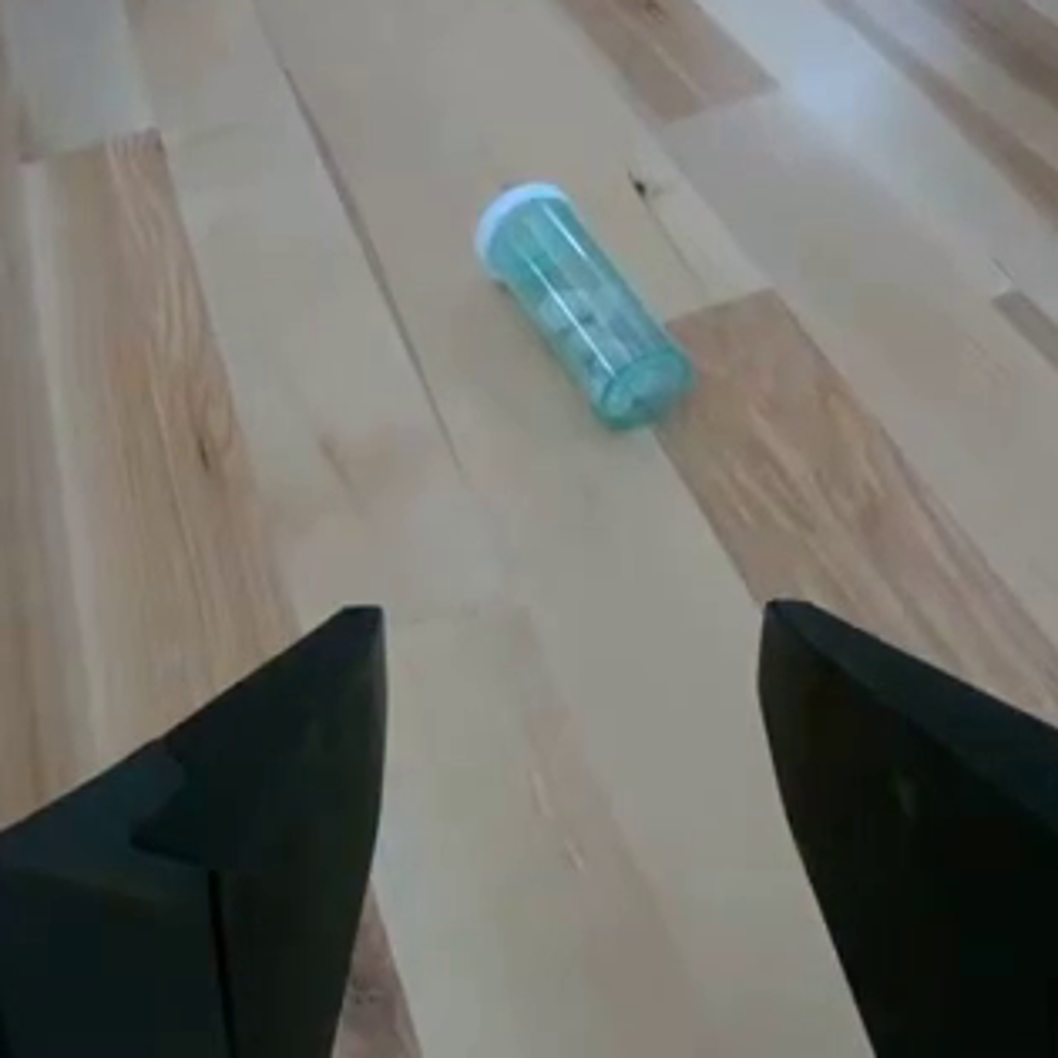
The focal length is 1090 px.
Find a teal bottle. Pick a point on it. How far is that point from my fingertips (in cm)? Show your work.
Where the fingertips would meet: at (586, 655), depth ≈ 11.0 cm
Teal bottle: at (539, 253), depth ≈ 25.6 cm
Ahead = object depth − fingertip depth = 25.6 − 11.0 = 14.6 cm
Right of the fingertips ≈ 0.3 cm
Down from the fingertips ≈ -6.9 cm
Straight-line distance = √(ahead² + right² + down²) = √(14.6² + 0.3² + (-6.9)²) = 16.2 cm
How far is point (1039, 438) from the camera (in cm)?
23.3
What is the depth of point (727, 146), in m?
0.306
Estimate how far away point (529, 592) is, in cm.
22.3
